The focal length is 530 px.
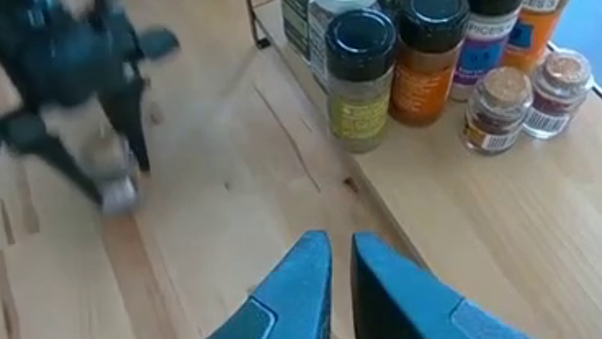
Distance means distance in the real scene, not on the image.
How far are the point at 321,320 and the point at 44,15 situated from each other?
1.098 ft

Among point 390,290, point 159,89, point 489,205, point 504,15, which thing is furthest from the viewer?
point 159,89

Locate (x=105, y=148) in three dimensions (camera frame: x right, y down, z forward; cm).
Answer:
(-15.5, -1.7, 41.6)

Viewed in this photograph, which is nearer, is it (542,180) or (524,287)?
(524,287)

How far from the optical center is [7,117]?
35.3cm

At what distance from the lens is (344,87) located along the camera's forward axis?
0.342 m

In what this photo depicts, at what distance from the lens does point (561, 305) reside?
0.343m

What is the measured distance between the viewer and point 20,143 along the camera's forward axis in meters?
0.351

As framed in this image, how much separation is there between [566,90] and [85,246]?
1.245ft

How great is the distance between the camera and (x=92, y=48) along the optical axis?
333 millimetres

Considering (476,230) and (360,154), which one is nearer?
(476,230)

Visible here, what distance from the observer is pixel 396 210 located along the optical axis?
0.383 m

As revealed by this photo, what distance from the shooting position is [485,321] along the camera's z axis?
0.069 m

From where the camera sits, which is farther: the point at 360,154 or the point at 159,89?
the point at 159,89

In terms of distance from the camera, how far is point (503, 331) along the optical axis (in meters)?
0.066

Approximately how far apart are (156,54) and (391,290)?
368mm

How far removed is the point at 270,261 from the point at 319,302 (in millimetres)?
344

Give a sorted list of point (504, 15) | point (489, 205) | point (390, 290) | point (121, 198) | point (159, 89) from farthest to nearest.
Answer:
point (159, 89), point (121, 198), point (489, 205), point (504, 15), point (390, 290)

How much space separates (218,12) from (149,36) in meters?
0.168

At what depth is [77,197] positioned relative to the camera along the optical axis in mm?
451

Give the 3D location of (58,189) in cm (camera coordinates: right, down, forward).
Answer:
(-21.1, 1.7, 45.6)

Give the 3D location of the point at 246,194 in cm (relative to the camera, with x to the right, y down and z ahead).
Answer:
(-4.6, 2.0, 44.4)
